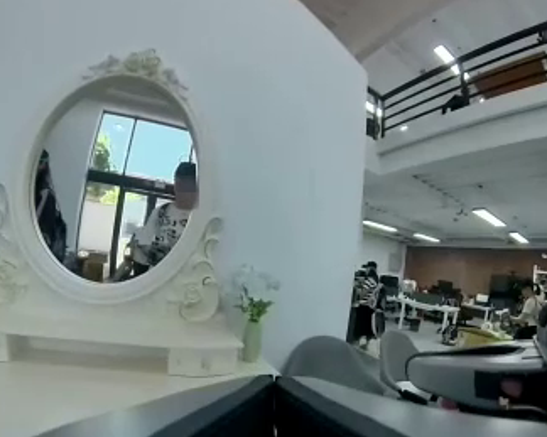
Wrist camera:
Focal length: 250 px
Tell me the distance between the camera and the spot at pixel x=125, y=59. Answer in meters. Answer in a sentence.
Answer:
It's 0.610 m away.
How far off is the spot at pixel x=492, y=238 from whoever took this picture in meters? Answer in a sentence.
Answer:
It's 4.673 m away.
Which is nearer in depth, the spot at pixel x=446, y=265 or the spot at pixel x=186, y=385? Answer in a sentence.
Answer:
It's the spot at pixel x=186, y=385.
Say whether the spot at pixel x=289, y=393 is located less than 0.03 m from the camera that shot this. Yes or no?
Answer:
no
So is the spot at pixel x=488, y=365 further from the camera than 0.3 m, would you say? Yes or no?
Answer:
no
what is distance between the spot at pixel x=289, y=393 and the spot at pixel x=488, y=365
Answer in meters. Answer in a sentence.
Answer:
That's roughly 0.147 m.
